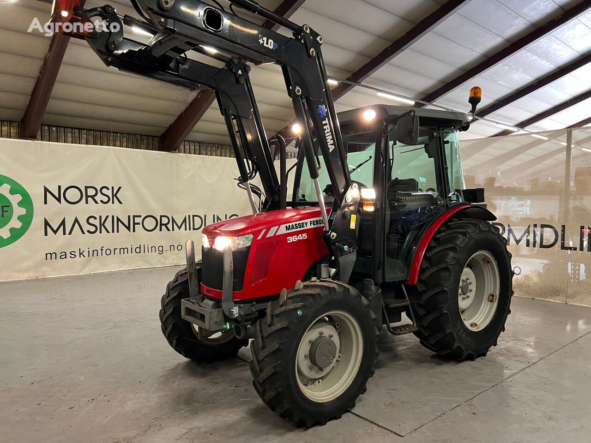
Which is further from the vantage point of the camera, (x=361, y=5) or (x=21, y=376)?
(x=361, y=5)

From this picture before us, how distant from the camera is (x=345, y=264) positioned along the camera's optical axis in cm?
294

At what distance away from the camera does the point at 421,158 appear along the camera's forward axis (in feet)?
11.9

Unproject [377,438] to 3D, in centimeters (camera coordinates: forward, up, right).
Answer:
(234, -123, 47)

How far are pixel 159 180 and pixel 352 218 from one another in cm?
648

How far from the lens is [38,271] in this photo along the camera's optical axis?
7.08 m

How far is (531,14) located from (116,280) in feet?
32.7

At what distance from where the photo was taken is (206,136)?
40.5 ft

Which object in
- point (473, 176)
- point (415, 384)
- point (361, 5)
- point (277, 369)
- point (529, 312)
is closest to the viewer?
point (277, 369)

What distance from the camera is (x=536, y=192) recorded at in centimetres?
586

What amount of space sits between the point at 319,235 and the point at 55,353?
103 inches

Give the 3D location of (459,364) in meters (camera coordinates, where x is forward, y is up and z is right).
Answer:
(3.42, -1.19, 1.36)

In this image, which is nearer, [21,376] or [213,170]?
[21,376]

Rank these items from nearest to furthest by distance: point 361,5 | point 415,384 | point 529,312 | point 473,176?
point 415,384, point 529,312, point 473,176, point 361,5

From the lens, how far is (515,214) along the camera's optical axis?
6.08m

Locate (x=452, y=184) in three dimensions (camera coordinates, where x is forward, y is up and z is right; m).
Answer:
(3.87, 0.35, 1.47)

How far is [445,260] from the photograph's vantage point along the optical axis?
3.25 meters

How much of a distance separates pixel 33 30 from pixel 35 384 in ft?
21.0

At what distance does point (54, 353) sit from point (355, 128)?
3.28 m

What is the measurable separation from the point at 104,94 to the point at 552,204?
890 centimetres

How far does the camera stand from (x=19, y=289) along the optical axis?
6207 mm

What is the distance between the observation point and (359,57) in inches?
386

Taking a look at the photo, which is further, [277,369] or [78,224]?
[78,224]
